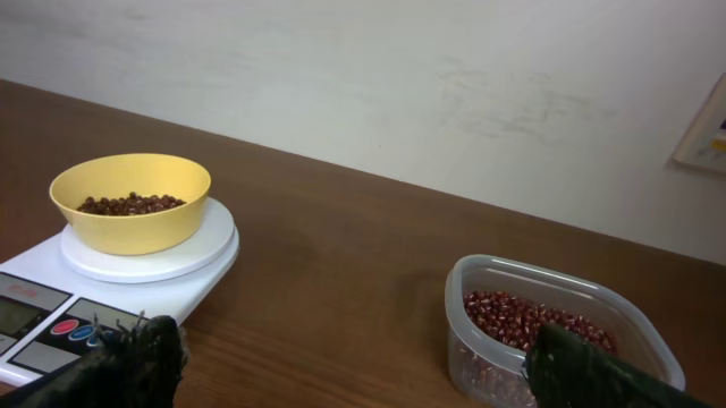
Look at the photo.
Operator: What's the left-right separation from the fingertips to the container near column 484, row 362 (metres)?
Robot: Right 0.084 metres.
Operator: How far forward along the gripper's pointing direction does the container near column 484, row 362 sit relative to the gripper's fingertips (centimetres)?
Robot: 10.9 centimetres.
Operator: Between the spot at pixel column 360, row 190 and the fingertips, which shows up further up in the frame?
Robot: The spot at pixel column 360, row 190.
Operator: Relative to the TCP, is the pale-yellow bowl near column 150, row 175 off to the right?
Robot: No.
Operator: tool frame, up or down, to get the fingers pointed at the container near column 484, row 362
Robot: Down.
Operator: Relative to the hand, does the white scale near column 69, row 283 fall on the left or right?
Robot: Left.
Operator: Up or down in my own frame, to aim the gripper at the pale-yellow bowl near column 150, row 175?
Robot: Down.
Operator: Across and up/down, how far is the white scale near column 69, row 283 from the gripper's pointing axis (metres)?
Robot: Left 0.228 metres and down 0.105 metres.
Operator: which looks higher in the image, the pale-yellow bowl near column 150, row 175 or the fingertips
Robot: The pale-yellow bowl near column 150, row 175.
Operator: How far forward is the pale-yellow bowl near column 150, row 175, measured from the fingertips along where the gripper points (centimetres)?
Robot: 27.3 centimetres.
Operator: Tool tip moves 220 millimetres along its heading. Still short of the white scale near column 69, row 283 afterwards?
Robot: No.
